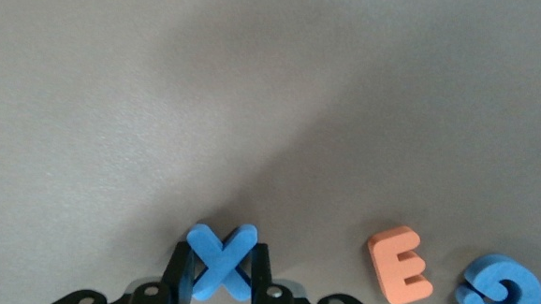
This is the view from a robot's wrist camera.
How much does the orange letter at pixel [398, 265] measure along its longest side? approx. 3.3 cm
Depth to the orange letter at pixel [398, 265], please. approx. 15.7 cm
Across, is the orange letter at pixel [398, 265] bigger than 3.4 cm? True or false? false
